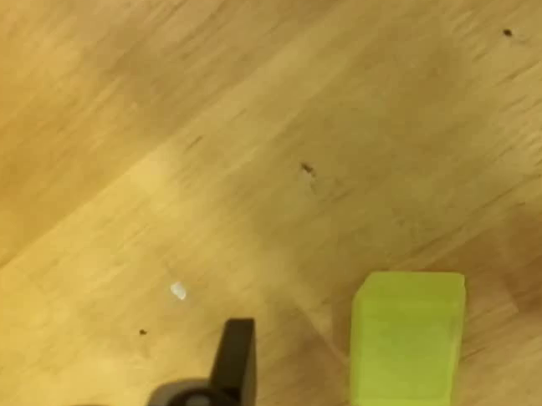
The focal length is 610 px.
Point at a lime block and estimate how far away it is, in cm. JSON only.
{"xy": [407, 345], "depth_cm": 16.3}
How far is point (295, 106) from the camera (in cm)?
17.6
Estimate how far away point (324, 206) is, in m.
0.184
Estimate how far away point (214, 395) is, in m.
0.116
